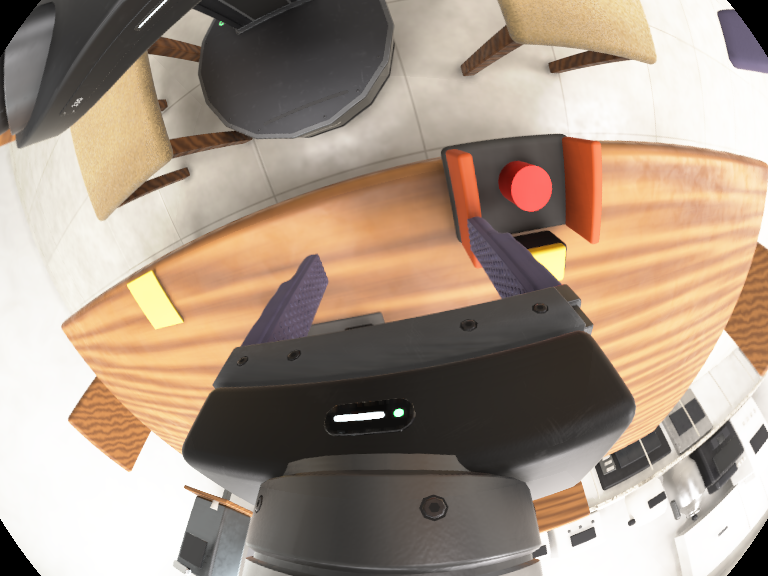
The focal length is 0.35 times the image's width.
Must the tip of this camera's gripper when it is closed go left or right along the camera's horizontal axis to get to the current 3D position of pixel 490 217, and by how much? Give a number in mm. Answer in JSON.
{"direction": "right", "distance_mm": 84}

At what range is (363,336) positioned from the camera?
75mm

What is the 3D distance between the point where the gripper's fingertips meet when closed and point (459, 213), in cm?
6.3

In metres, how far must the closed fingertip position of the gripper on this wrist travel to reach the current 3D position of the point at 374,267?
0.081

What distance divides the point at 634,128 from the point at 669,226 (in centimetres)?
108.0

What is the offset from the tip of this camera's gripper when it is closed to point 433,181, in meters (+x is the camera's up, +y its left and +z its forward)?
(0.065, -0.035, 0.032)

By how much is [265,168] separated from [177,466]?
13.333ft

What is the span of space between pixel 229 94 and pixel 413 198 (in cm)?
74.2

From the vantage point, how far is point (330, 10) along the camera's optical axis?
426 millimetres

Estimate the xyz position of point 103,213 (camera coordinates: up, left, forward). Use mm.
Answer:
(227, 853, 478)

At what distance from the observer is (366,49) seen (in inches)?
19.55

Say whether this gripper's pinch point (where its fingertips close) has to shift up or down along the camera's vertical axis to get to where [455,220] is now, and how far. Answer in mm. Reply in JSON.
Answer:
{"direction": "up", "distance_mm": 32}

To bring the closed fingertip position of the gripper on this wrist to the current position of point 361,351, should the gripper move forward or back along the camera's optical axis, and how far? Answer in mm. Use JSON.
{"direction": "back", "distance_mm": 114}

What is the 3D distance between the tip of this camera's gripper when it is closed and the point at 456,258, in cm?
9.4

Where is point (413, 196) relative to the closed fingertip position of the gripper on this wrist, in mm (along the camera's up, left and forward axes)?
(54, -18, 40)

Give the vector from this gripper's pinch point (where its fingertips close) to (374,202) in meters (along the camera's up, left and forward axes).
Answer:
(0.049, 0.016, 0.044)

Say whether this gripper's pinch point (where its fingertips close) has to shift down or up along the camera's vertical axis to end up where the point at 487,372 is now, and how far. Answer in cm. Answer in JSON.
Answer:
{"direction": "down", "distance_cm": 4.3}

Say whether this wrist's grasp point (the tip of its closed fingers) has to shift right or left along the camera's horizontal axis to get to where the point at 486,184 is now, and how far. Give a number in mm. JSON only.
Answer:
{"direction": "right", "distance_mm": 77}

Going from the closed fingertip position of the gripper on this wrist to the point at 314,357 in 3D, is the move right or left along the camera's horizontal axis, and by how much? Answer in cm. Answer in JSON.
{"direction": "left", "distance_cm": 2.7}

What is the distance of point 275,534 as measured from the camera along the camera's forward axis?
0.086 feet
